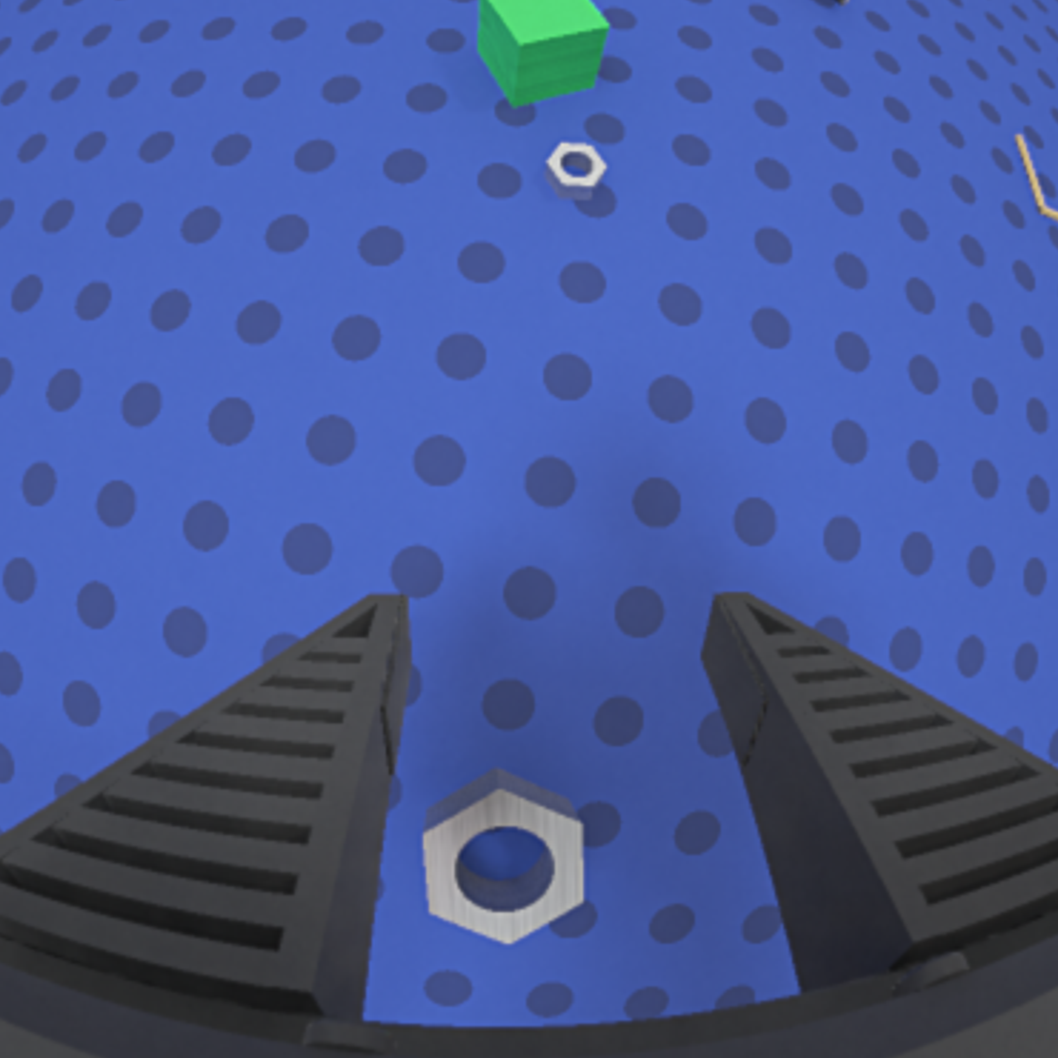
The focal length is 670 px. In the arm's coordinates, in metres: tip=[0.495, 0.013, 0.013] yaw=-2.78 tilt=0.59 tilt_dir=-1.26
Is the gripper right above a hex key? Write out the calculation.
Hex key: pixel (1033, 184)
Spot straight below the gripper: (512, 609)
Offset right in the image ≈ 0.237 m
Offset up in the image ≈ 0.172 m
Image right, in the arm's axes = (cos(yaw), sin(yaw)) = (cos(-2.78), sin(-2.78)) = (-0.935, -0.354)
Image up, in the arm's axes = (-sin(yaw), cos(yaw)) = (0.354, -0.935)
Move = offset right × image right + offset up × image up = 0.237 × (-0.935, -0.354) + 0.172 × (0.354, -0.935) = (-0.161, -0.245) m
Goal = tip + move = (0.495, 0.013) + (-0.161, -0.245) = (0.334, -0.232) m
Distance to move = √((-0.161)² + (-0.245)²) = 0.293 m
Lined up (within 0.02 m)? 0.293 ≥ 0.02, so no
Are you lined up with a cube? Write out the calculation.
Cube: pixel (539, 38)
Spot straight below the gripper: (512, 609)
Offset right in the image ≈ 0.007 m
Offset up in the image ≈ 0.164 m
Image right, in the arm's axes = (cos(yaw), sin(yaw)) = (cos(-2.78), sin(-2.78)) = (-0.935, -0.354)
Image up, in the arm's axes = (-sin(yaw), cos(yaw)) = (0.354, -0.935)
Move = offset right × image right + offset up × image up = 0.007 × (-0.935, -0.354) + 0.164 × (0.354, -0.935) = (0.052, -0.156) m
Goal = tip + move = (0.495, 0.013) + (0.052, -0.156) = (0.547, -0.143) m
Distance to move = √(0.052² + (-0.156)²) = 0.164 m
Lined up (within 0.02 m)? 0.164 ≥ 0.02, so no
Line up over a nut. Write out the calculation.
Nut: pixel (518, 893)
Spot straight below the gripper: (512, 609)
Offset right in the image ≈ 0.003 m
Offset up in the image ≈ -0.077 m
Image right, in the arm's axes = (cos(yaw), sin(yaw)) = (cos(-2.78), sin(-2.78)) = (-0.935, -0.354)
Image up, in the arm's axes = (-sin(yaw), cos(yaw)) = (0.354, -0.935)
Move = offset right × image right + offset up × image up = 0.003 × (-0.935, -0.354) + (-0.077) × (0.354, -0.935) = (-0.030, 0.071) m
Goal = tip + move = (0.495, 0.013) + (-0.030, 0.071) = (0.465, 0.084) m
Distance to move = √((-0.030)² + 0.071²) = 0.077 m
Lined up already (within 0.02 m)? 0.077 ≥ 0.02, so no
